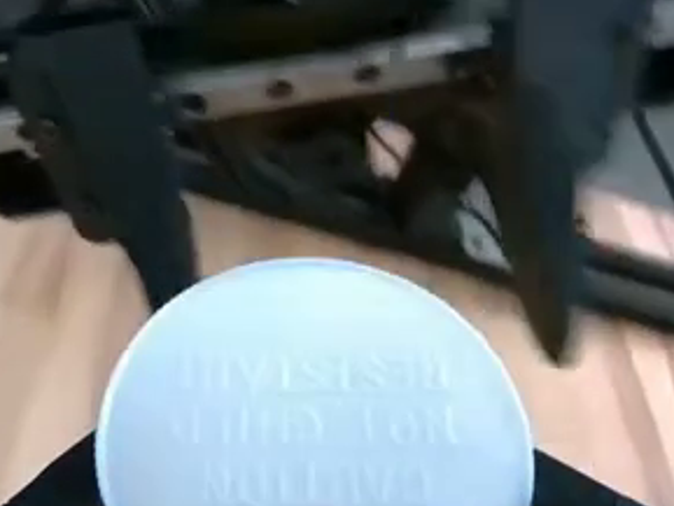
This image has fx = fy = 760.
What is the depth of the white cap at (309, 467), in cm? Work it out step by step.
Actual size ≈ 4.1 cm
Edge pixels: (96, 467), (532, 467)
Apparent size = 532 − 96 = 436 px
Depth = focal length × actual size / apparent size = 760 × 4.1 / 436 = 7.1 cm
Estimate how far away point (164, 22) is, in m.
0.161
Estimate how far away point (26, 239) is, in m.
0.475
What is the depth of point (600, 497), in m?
0.078
